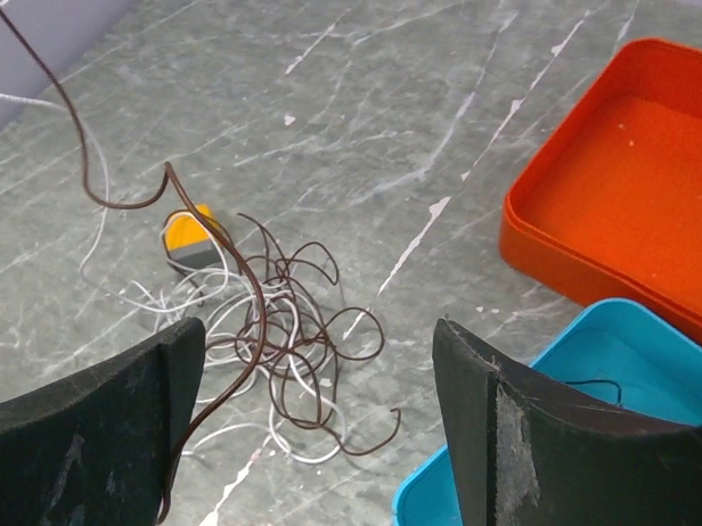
Prompt: If the camera turned toward the blue tray seen at (620, 346) and badly overshot, from which edge of the view would the blue tray seen at (620, 346) leave, right or left?
A: left B: right
Response: A: left

Prompt: In a selfie-style mirrored version of this photo, is the orange bin seen at (658, 215) on the right side?
A: yes B: no
Response: B: no

Prompt: Placing a thin print of this photo face down on a lightbox and looking down through the paper, which side would the orange bin seen at (658, 215) appear on: left or right?
A: right B: left
Response: B: left

Prompt: If you pull the blue tray seen at (620, 346) toward the centre of the photo, on which side of it are you, left or right?
A: left B: right
Response: A: left

